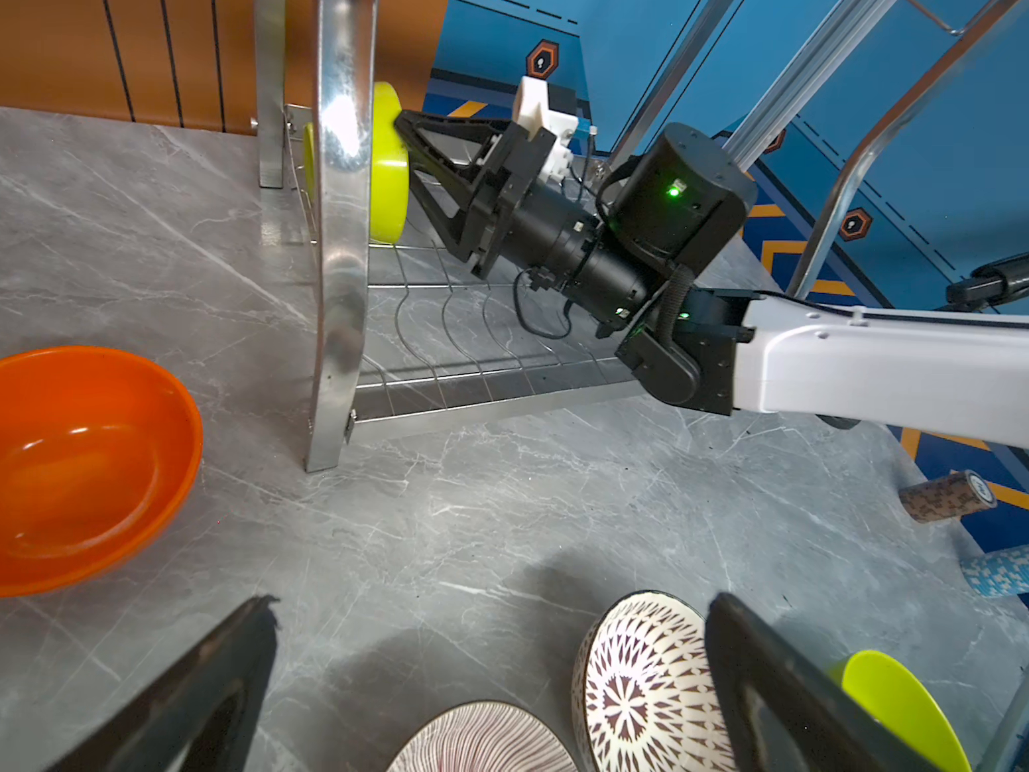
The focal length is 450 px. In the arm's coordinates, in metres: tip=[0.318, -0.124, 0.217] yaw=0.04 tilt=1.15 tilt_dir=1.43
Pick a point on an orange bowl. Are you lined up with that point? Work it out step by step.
Orange bowl: at (32, 475)
Where the gripper would land if lowered vertically: (356, 685)
Gap right in the image ≈ -0.173 m
Gap up in the image ≈ 0.076 m
Image right, in the arm's axes = (cos(yaw), sin(yaw)) = (cos(0.04), sin(0.04)) = (0.999, 0.040)
Image up, in the arm's axes = (-sin(yaw), cos(yaw)) = (-0.040, 0.999)
Move = gap right × image right + gap up × image up = -0.173 × (0.999, 0.040) + 0.076 × (-0.040, 0.999) = (-0.176, 0.069) m
Goal = tip + move = (0.318, -0.124) + (-0.176, 0.069) = (0.142, -0.055) m
Length of the move = √((-0.176)² + 0.069²) = 0.189 m
Lined up (within 0.02 m)? 0.189 ≥ 0.02, so no
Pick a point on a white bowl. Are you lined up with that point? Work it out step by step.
White bowl: at (647, 707)
Where the gripper would land if lowered vertically: (356, 685)
Gap right in the image ≈ 0.181 m
Gap up in the image ≈ -0.009 m
Image right, in the arm's axes = (cos(yaw), sin(yaw)) = (cos(0.04), sin(0.04)) = (0.999, 0.040)
Image up, in the arm's axes = (-sin(yaw), cos(yaw)) = (-0.040, 0.999)
Move = gap right × image right + gap up × image up = 0.181 × (0.999, 0.040) + (-0.009) × (-0.040, 0.999) = (0.181, -0.002) m
Goal = tip + move = (0.318, -0.124) + (0.181, -0.002) = (0.499, -0.126) m
Length of the move = √(0.181² + (-0.002)²) = 0.181 m
Lined up (within 0.02 m)? 0.181 ≥ 0.02, so no
